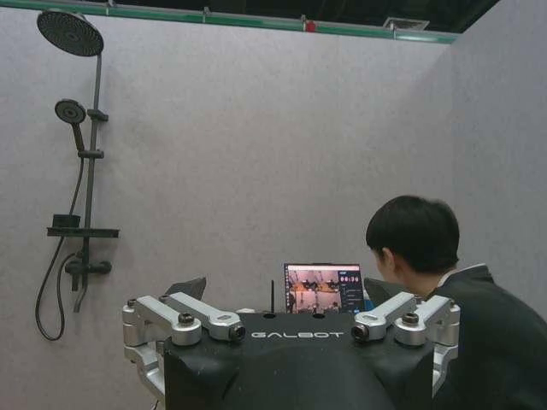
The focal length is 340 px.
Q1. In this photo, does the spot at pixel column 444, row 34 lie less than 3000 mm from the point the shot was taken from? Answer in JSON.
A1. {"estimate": false}

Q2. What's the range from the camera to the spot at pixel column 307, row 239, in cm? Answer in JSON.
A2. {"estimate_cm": 168.1}

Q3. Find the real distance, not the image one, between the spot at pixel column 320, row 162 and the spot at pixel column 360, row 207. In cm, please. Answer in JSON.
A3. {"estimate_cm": 30.7}

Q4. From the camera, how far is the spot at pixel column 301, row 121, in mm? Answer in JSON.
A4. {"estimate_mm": 1722}

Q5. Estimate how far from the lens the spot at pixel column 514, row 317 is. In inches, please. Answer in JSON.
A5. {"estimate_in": 22.5}

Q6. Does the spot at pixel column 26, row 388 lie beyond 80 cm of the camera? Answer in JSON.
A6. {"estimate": true}

